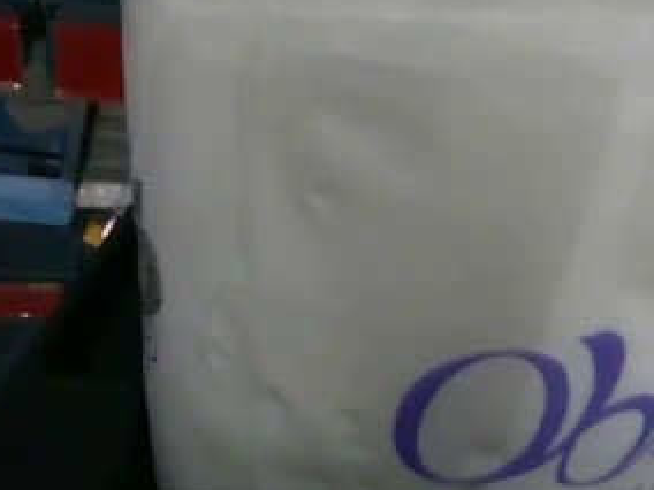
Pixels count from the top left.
Which has more distance from the camera: the spot at pixel <47, 245> or the spot at pixel <8, 72>?

the spot at pixel <47, 245>

Depth estimate for the spot at pixel <44, 245>, please.

roughly 72.9 centimeters

Where along the depth axis is the spot at pixel <63, 228>, counting from the camera?

roughly 73.2 centimeters

Using depth, how far is the spot at pixel <47, 245> from the spot at pixel <44, 245>?

roughly 0.2 centimeters

If you measured straight from the spot at pixel <8, 72> to the spot at pixel <63, 228> with a ruler, what would you get?

roughly 38.7 centimeters

